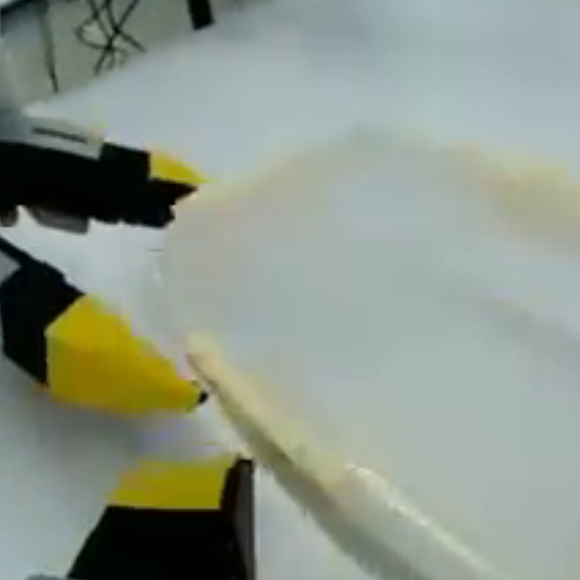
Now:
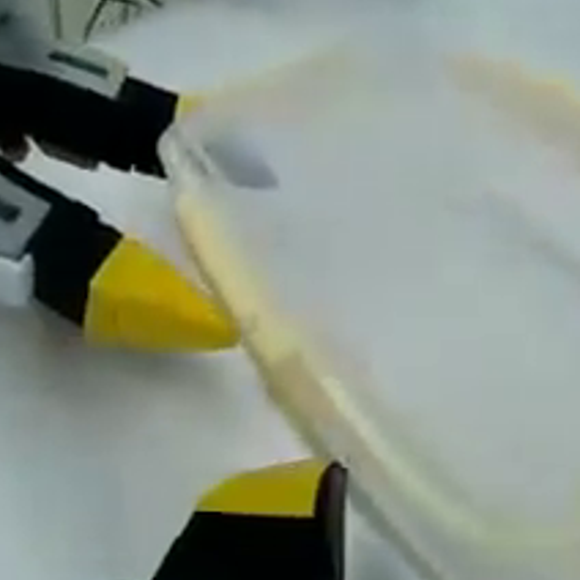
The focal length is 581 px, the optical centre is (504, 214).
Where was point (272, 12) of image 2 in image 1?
[260, 45]
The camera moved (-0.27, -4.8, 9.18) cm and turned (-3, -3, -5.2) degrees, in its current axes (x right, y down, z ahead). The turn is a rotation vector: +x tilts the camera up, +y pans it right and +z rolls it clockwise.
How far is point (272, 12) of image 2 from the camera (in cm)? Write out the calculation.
Same point in image 1: (260, 45)
Lens distortion: too large to triangulate
Depth ≈ 45.4 cm
